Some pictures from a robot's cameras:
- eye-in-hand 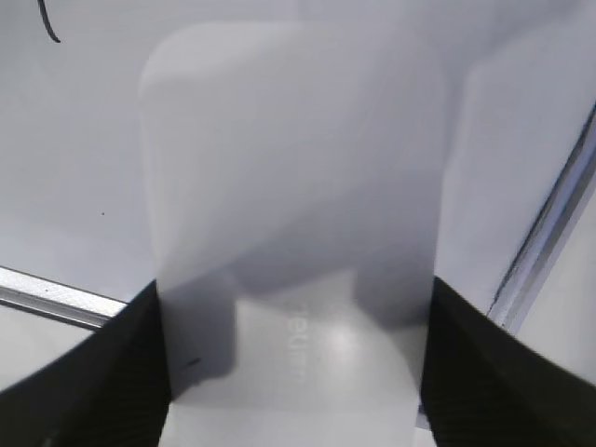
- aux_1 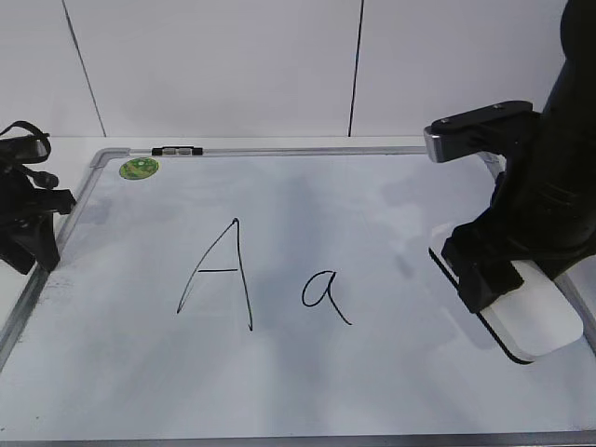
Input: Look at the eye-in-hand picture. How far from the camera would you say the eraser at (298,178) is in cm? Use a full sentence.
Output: The camera's distance to the eraser at (298,178) comes out to 9.8 cm.
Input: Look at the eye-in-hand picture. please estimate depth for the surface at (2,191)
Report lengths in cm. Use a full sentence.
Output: The surface at (2,191) sits 22.5 cm from the camera.
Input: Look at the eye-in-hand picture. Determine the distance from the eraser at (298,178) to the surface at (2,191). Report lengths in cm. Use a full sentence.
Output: The real-world distance between the eraser at (298,178) and the surface at (2,191) is approximately 19.3 cm.
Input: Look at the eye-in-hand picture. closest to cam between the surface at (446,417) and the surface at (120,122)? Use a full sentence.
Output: Comparing the surface at (446,417) and the surface at (120,122), the smaller distance from the camera belongs to the surface at (446,417).
